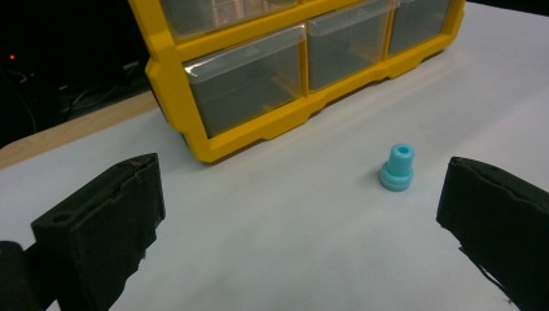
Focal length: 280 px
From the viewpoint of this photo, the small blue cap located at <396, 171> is 9 in away.
